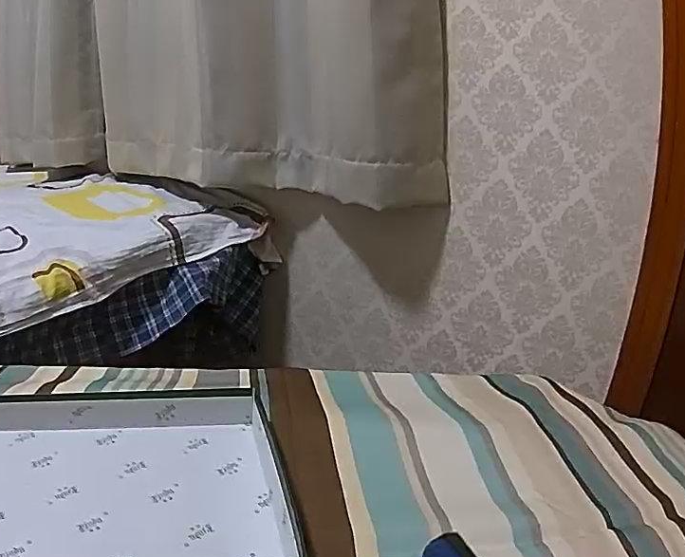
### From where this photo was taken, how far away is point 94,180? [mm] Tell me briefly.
1332 mm or so.

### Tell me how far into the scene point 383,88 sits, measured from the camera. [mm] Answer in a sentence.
Its depth is about 878 mm.

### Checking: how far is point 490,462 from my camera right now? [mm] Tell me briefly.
About 475 mm.

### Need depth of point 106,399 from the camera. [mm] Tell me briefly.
Maybe 451 mm.

